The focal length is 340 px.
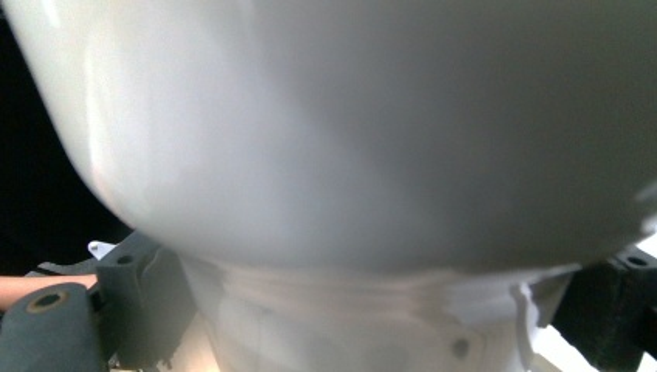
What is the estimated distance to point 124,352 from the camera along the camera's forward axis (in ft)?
0.232

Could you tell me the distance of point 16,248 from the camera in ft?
4.233

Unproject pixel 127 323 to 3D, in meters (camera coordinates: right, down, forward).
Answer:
(-0.041, 0.028, 0.069)

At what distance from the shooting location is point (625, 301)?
65 millimetres

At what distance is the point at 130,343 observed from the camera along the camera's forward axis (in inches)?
2.75

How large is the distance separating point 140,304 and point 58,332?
0.045ft

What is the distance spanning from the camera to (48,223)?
1295 mm

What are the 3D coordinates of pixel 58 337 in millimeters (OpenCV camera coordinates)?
(-44, 25, 54)

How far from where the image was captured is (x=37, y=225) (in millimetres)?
1285

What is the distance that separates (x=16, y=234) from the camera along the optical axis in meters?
1.270

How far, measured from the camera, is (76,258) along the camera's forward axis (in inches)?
54.73

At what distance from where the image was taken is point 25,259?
1.322 metres

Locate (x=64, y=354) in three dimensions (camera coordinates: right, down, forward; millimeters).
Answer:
(-40, 26, 51)
